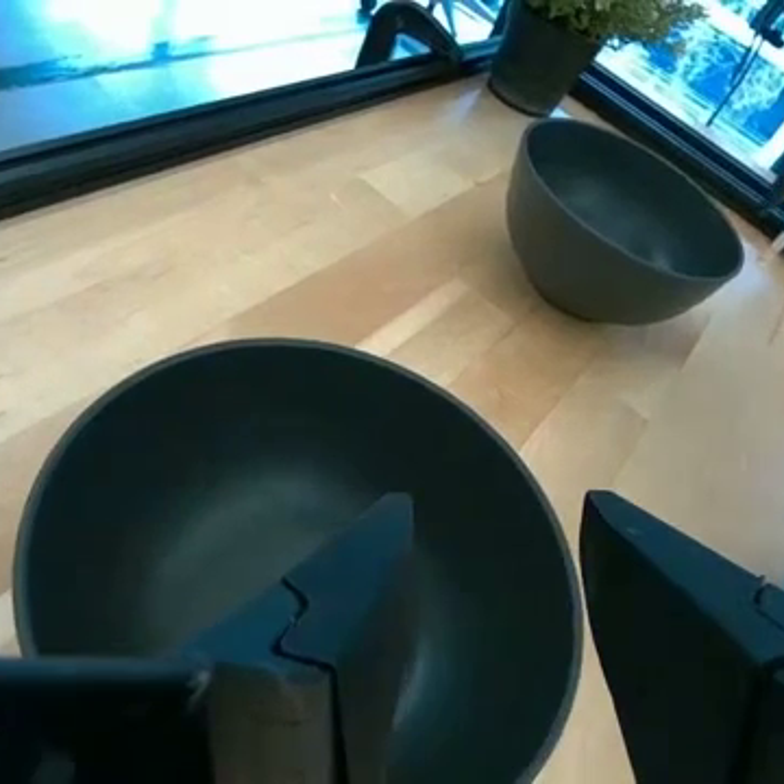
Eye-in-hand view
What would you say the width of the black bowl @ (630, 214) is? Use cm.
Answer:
I'd say 14.4 cm.
